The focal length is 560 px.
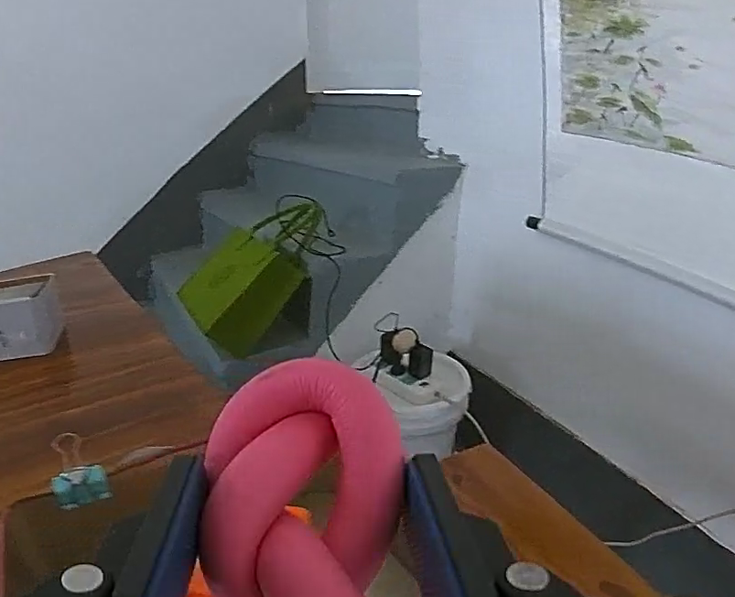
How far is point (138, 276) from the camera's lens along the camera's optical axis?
6.416 feet

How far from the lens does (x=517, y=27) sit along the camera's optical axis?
1.102 meters

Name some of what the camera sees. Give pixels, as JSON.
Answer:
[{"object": "knotted pink foam tube", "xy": [302, 508]}]

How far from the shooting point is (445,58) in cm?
134.0

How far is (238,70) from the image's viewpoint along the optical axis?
1.900m

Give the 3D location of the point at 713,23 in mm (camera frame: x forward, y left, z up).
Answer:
(720, -584, 455)

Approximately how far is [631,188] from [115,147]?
1.603 m

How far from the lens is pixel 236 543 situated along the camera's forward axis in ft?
0.320

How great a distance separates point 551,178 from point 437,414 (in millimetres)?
559

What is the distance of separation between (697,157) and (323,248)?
0.865 meters

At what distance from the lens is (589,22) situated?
3.077 feet

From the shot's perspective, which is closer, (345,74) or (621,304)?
(621,304)

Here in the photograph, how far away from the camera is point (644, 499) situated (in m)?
1.026

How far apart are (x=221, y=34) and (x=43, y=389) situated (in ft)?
5.764

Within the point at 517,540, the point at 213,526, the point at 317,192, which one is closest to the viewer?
the point at 213,526

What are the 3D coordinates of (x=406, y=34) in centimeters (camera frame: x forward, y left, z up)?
(155.8, -13.4, 79.2)

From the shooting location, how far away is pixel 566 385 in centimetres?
121.0

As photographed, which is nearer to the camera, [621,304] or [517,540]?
[517,540]
